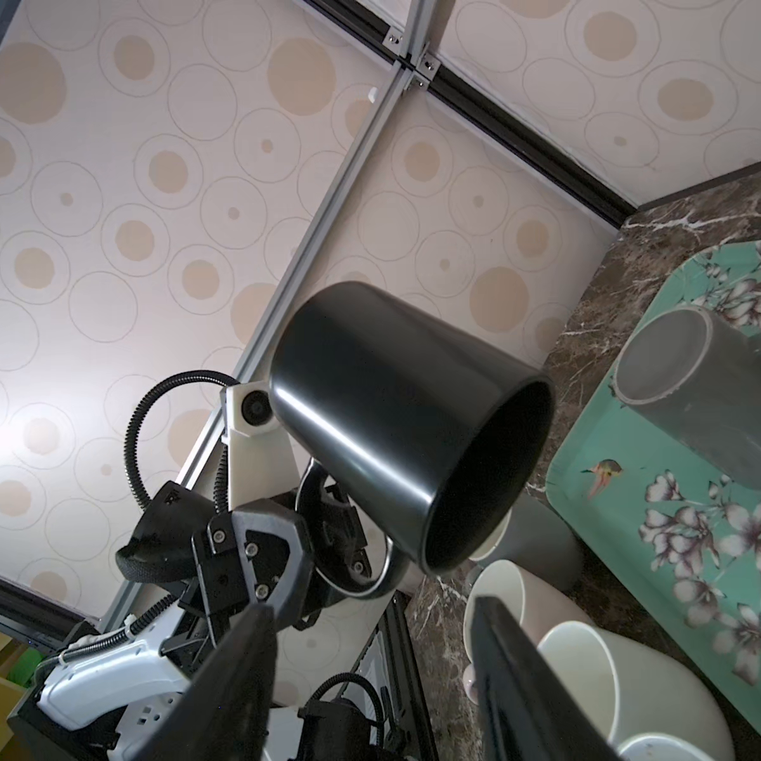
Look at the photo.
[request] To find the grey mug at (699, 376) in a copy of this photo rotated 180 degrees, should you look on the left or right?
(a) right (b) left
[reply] b
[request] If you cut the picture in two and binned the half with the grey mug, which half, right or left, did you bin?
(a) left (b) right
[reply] b
